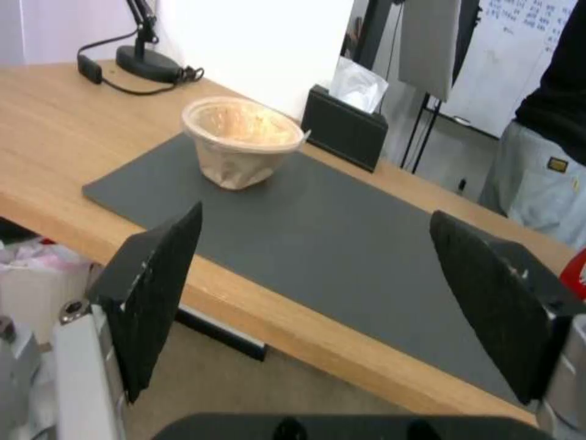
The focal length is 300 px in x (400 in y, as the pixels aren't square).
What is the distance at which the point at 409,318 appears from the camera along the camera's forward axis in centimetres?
35.0

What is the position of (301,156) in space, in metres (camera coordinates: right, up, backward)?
(0.018, 0.105, -0.636)

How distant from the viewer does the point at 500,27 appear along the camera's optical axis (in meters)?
2.297

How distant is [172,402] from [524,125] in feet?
4.928

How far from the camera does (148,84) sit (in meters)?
0.653

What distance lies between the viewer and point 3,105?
1.298ft

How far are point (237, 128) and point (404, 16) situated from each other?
6.123ft

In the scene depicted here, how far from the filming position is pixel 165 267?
0.098 meters

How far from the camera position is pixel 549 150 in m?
1.012

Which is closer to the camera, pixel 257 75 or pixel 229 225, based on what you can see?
pixel 229 225

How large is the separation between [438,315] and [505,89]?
2.723 m

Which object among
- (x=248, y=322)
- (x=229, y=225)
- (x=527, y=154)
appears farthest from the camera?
(x=527, y=154)

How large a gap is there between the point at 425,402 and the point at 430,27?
6.104 feet

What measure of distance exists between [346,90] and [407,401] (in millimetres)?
583

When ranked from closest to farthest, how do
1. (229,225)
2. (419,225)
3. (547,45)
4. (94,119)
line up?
(229,225) → (94,119) → (419,225) → (547,45)

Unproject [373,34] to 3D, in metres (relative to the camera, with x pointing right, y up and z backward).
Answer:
(0.244, 0.427, -0.894)

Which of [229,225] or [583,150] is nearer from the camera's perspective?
[229,225]

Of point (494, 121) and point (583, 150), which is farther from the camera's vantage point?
point (494, 121)

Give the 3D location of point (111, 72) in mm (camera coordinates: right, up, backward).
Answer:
(-391, 242, -630)

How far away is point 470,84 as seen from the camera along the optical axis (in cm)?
247.9

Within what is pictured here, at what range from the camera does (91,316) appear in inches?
2.93

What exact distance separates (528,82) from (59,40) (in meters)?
3.015

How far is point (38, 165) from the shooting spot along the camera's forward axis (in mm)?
332
